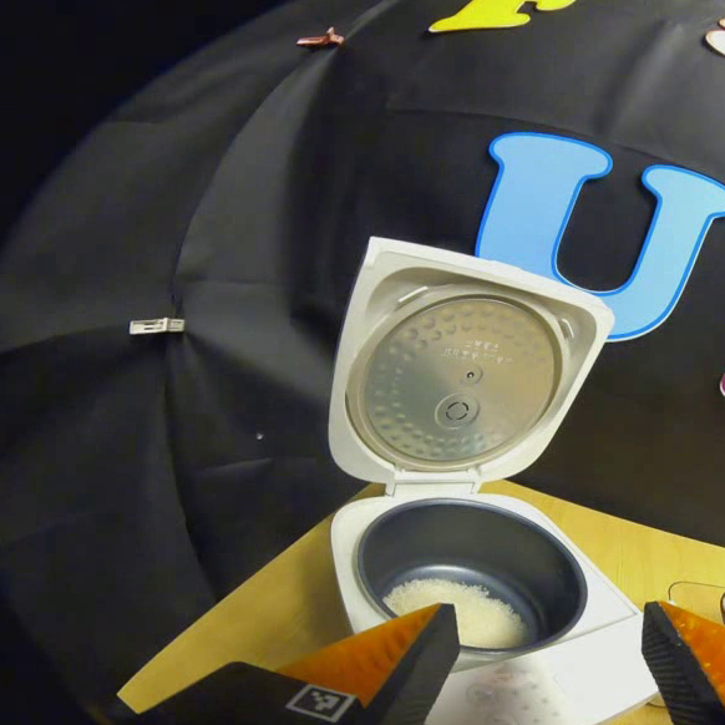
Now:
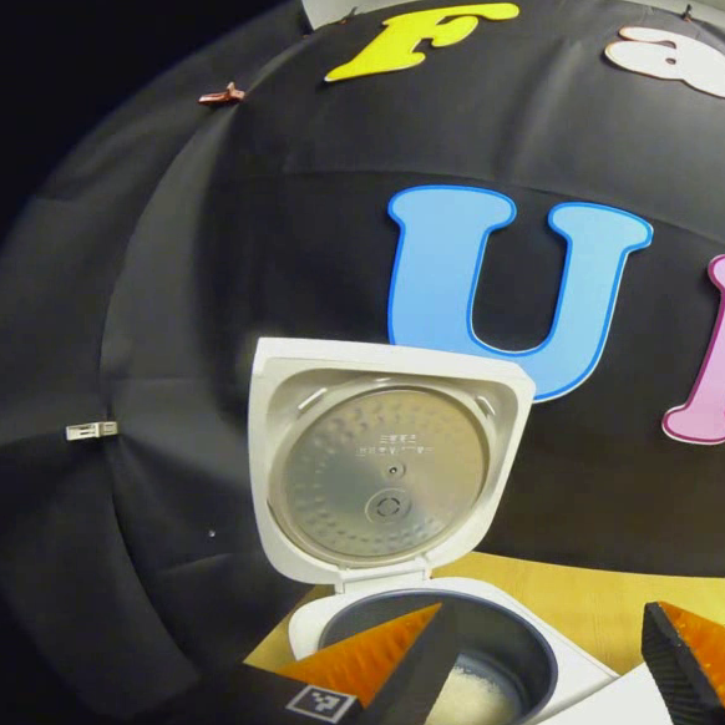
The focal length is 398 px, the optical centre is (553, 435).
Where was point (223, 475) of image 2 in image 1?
[284, 378]
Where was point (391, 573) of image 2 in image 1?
[443, 481]
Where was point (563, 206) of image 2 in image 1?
[657, 167]
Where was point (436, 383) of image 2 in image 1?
[527, 298]
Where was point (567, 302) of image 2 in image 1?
[650, 253]
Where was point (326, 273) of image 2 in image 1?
[422, 200]
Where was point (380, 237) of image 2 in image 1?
[479, 173]
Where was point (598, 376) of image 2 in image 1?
[668, 327]
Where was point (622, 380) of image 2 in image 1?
[690, 334]
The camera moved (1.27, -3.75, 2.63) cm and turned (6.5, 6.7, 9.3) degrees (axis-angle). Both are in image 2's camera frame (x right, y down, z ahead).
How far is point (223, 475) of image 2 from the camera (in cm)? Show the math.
Same point in image 1: (284, 378)
Lens distortion: too large to triangulate
Depth ≈ 51.1 cm
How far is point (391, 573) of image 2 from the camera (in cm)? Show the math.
Same point in image 1: (443, 481)
Lens distortion: too large to triangulate
Depth ≈ 35.3 cm
